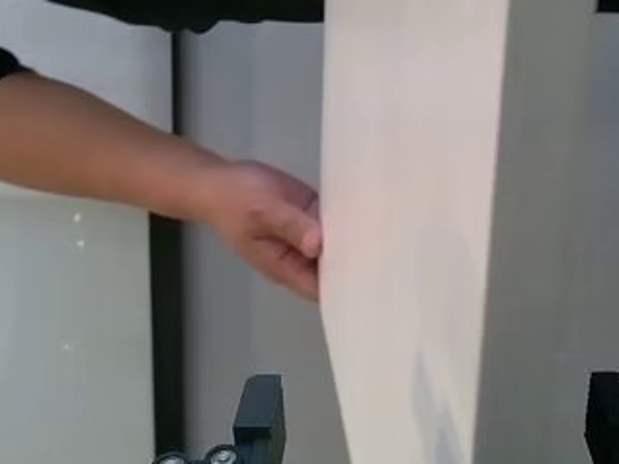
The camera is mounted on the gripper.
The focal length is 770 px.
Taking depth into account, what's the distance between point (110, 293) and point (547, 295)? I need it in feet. 4.3
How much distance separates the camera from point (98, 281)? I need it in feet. 4.5
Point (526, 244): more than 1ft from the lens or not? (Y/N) N
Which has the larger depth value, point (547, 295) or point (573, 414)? point (573, 414)
